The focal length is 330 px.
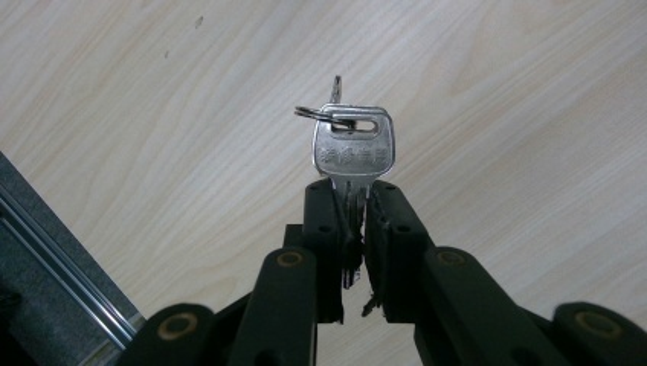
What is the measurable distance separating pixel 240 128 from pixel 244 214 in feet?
0.20

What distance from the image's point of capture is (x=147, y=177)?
24.9 cm

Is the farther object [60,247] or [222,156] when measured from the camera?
[60,247]

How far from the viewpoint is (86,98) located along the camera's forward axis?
248 mm

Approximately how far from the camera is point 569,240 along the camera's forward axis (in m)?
0.22

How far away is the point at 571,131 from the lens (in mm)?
208

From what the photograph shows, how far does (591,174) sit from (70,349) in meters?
1.42

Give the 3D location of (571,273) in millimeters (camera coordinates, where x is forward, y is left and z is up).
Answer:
(218, -164, -60)

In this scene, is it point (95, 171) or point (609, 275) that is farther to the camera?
point (95, 171)

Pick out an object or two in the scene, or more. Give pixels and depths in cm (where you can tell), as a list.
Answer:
- thin split ring (324, 115)
- small silver metal key (353, 153): 10.5 cm

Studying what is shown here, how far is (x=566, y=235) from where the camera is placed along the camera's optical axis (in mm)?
215

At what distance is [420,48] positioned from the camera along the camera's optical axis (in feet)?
0.70

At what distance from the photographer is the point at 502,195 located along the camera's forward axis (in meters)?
0.22

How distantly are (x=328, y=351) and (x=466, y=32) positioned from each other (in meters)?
0.24

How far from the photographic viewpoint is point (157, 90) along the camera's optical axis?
24.0 cm

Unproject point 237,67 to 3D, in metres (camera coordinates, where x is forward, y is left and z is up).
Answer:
(0.231, 0.060, 0.081)

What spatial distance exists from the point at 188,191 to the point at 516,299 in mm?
244
